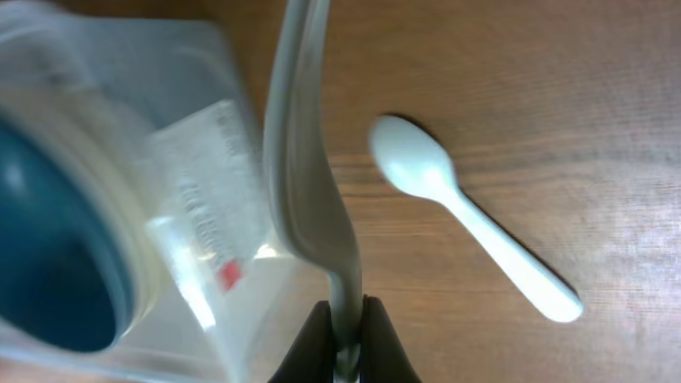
Checking: how far is the surface at (374,144) from my camera right now? Round it. Tell me briefly. About 8 inches from the camera.
Depth to the surface at (332,73), please. Round it. Answer in a sentence. The depth is 7 inches.
What's the depth to the surface at (444,324)? Round it. Tell me briefly. Estimated at 10 inches.
closer one? the surface at (404,66) / the surface at (412,301)
Tell me briefly. Closer: the surface at (404,66)
From where the camera stands, is the surface at (614,72) or the surface at (193,29) closer? Answer in a sentence. The surface at (614,72) is closer.
